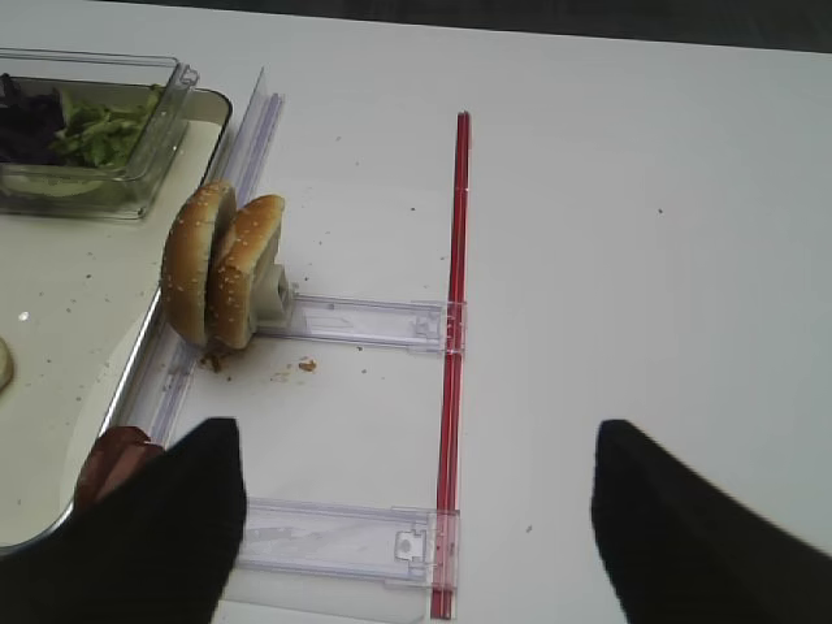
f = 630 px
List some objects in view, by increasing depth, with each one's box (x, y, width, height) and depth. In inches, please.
- brown sausage: [73, 426, 89, 85], 11.6 in
- red rod: [432, 112, 39, 508], 13.9 in
- white tray: [0, 91, 230, 459], 16.3 in
- clear plastic container: [0, 48, 198, 170], 17.8 in
- green lettuce: [51, 86, 110, 83], 18.5 in
- purple leafy vegetable: [0, 74, 65, 91], 18.7 in

